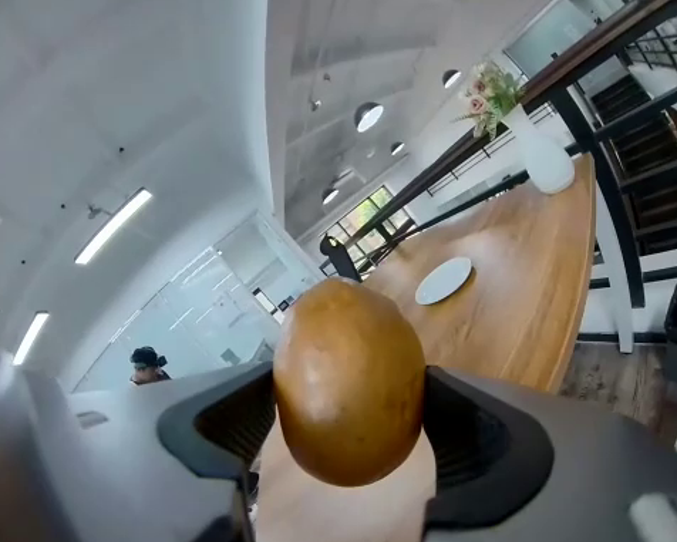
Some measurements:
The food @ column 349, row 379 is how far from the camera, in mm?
Maybe 69 mm.

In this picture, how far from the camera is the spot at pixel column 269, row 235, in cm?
About 356.4 cm.

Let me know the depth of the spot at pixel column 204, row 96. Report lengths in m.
1.968 m.

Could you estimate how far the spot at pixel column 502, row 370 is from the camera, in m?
Looks like 0.197 m.

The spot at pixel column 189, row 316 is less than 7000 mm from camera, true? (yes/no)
yes

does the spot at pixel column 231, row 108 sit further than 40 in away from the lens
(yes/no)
yes

